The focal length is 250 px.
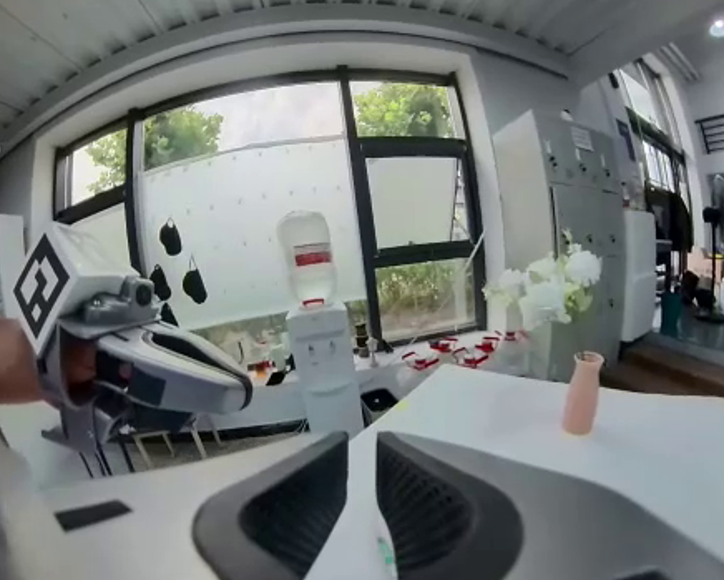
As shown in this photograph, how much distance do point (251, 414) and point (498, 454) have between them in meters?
1.562

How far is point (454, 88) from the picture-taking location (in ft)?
5.654

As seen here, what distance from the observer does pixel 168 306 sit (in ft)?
5.260

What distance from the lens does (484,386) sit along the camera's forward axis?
51.9 centimetres

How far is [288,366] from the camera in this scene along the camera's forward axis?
1641 millimetres

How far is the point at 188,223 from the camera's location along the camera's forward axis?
1.596 m

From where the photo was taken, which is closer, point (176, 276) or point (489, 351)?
point (489, 351)

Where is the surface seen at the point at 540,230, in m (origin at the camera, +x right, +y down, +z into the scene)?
(1.045, -0.364, 1.283)

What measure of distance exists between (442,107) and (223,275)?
86.30 inches

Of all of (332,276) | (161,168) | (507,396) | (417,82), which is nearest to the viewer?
(507,396)

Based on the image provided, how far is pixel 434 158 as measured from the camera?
1.844 metres

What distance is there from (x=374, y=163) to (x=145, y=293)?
1871mm

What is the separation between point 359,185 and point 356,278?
65.7 centimetres

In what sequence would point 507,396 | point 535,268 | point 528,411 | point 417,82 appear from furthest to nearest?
point 417,82 → point 507,396 → point 528,411 → point 535,268

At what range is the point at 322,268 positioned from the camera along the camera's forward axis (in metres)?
1.227

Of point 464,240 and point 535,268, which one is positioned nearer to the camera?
point 535,268

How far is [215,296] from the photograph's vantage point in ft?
5.445

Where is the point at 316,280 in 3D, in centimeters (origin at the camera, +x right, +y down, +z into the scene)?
(-22.5, -5.1, 122.2)

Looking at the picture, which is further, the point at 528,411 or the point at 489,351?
the point at 489,351

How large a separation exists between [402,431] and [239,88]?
236.0cm

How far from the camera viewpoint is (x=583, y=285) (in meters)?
0.262

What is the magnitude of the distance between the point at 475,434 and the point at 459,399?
115mm

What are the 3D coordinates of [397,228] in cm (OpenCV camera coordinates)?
(26.6, -46.0, 183.8)
